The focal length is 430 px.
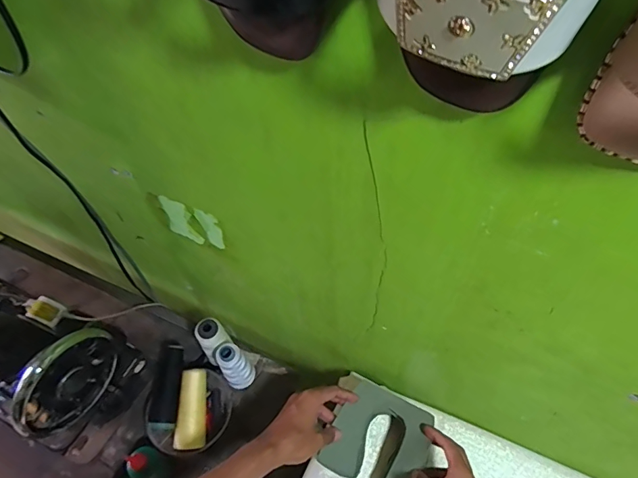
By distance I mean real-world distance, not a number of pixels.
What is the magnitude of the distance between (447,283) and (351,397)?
28.8 centimetres

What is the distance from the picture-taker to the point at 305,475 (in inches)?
24.98

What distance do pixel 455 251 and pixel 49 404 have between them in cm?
52.5

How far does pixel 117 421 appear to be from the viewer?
681 mm

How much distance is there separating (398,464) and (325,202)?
0.41 m

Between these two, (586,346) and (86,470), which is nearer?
(586,346)

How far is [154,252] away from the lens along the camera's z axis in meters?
0.72

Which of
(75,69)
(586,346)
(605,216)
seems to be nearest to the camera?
(605,216)

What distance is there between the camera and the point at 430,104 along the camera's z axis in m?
0.25

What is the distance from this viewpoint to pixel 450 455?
52.4 centimetres

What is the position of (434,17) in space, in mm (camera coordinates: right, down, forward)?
(43, -82, 155)

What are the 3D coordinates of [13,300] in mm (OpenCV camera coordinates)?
(-552, 112, 806)

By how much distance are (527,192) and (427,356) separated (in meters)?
0.33

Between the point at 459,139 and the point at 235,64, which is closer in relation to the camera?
the point at 459,139

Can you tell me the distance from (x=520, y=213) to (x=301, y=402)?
388 mm

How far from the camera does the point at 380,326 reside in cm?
54.5

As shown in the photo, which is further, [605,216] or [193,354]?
[193,354]

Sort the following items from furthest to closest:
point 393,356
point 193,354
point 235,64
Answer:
1. point 193,354
2. point 393,356
3. point 235,64

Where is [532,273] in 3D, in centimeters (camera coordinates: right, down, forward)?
(16.8, 2.7, 32.6)

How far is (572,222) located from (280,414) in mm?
422

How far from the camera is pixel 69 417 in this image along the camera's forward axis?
1.916ft

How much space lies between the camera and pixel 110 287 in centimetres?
89.3

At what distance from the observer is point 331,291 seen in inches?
21.06
